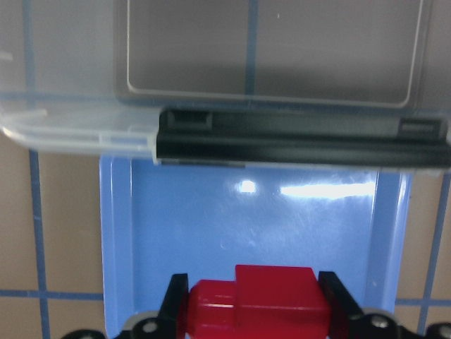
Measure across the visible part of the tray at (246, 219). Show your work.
Actual size ≈ 33.9 cm
Opposite edges: (101, 246), (399, 263)
Size in pixels = √((399 - 101)² + (263 - 246)²) = 298 px
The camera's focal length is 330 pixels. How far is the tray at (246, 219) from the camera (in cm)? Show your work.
Depth = focal length · actual size / size in pixels = 330 · 33.9 / 298 = 37.5 cm
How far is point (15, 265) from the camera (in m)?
0.384
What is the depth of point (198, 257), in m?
0.387
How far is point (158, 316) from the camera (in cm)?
11.3
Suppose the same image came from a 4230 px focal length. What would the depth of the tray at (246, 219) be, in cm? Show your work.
Depth = focal length · actual size / size in pixels = 4230 · 33.9 / 298 = 481.2 cm
